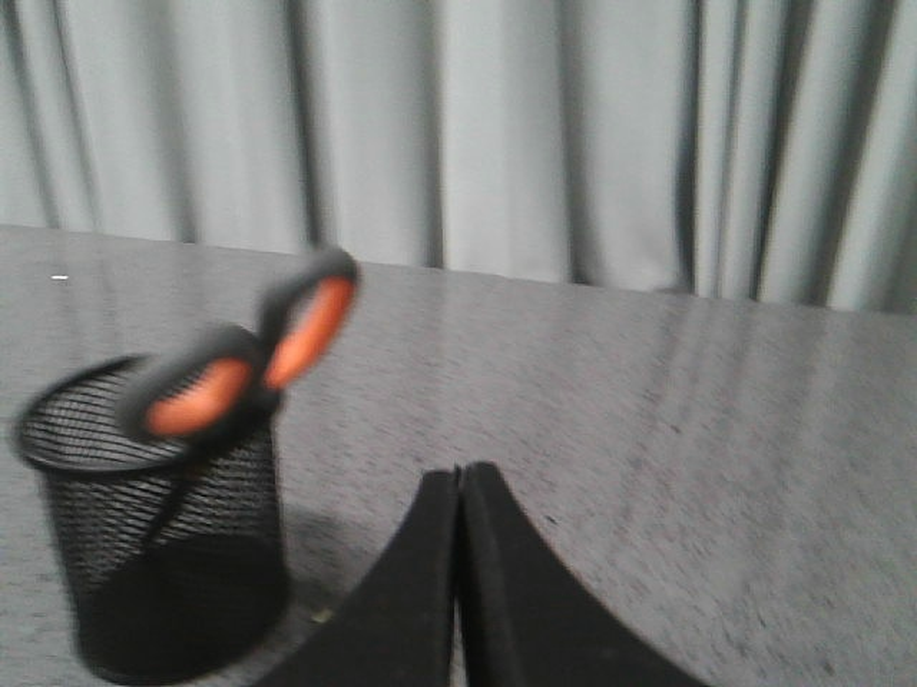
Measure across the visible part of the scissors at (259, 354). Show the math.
Physical span ≈ 7.3 cm
Edge pixels: (134, 438), (356, 291)
Apparent span = √((356 − 134)² + (438 − 291)²) = 266 px
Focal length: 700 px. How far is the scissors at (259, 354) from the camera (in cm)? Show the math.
Depth = focal length × physical span ÷ apparent span = 700 × 7.3 ÷ 266 = 19.2 cm
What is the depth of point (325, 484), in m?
0.371
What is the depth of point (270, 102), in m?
0.695
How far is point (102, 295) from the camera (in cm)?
63.1
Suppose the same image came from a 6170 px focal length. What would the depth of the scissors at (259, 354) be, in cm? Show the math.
Depth = focal length × physical span ÷ apparent span = 6170 × 7.3 ÷ 266 = 169.3 cm
